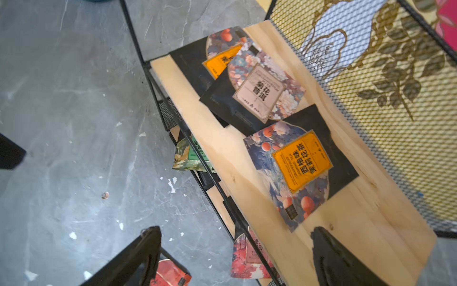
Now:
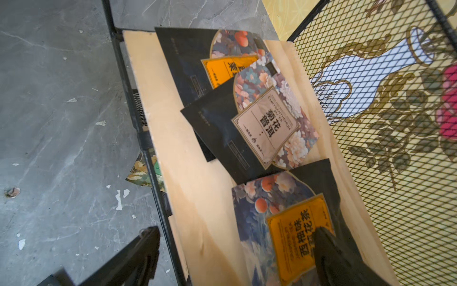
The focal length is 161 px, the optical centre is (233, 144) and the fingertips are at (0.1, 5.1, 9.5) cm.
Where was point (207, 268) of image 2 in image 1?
[239, 189]
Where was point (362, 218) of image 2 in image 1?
[355, 141]
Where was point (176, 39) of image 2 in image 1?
[183, 54]
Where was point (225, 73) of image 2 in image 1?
[220, 66]
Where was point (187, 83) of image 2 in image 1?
[198, 82]
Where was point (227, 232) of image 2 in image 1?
[247, 167]
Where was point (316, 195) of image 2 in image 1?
[307, 132]
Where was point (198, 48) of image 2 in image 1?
[198, 55]
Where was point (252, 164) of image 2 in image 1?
[254, 122]
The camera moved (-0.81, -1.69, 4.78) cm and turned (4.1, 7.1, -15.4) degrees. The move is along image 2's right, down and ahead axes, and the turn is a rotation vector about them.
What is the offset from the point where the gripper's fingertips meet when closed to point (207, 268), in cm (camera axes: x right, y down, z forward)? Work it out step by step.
In image 1: (239, 189)
Lens distortion: small
With the camera's turn undone = (239, 189) rotated by (-4.1, -7.1, 15.4) degrees = (205, 199)
Disparity in y = 199 − 268 = -69 px
Pixels from centre = 199 − 144 = 55 px
Depth = (focal length × move down − pixels from centre × move ahead) / disparity = (161 × (-1.69) − 55 × 4.78) / (-69) = (-272.09 − 262.9) / (-69) = -534.99 / (-69) = 7.8 cm
Right of the camera ≈ -1.3 cm
Down from the camera ≈ 5.6 cm
Offset = (right, down, depth) − fingertips = (-1.3, 5.6, 7.8) − (0.1, 5.1, 9.5) = (-1.4, 0.5, -1.7) cm
Between the fingers? yes
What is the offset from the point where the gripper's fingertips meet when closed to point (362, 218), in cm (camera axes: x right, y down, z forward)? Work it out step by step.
In image 1: (355, 141)
Lens distortion: small
With the camera's turn undone = (355, 141) rotated by (-4.1, -7.1, 15.4) degrees = (322, 180)
Disparity in x = 322 − 362 = -40 px
Pixels from centre = 322 − 233 = 89 px
Depth = (focal length × move right − pixels from centre × move ahead) / disparity = (161 × (-0.81) − 89 × 4.78) / (-40) = (-130.41 − 425.42) / (-40) = -555.83 / (-40) = 13.9 cm
Right of the camera ≈ 11.2 cm
Down from the camera ≈ 6.0 cm
Offset = (right, down, depth) − fingertips = (11.2, 6.0, 13.9) − (0.1, 5.1, 9.5) = (11.1, 0.9, 4.4) cm
Between the fingers? no
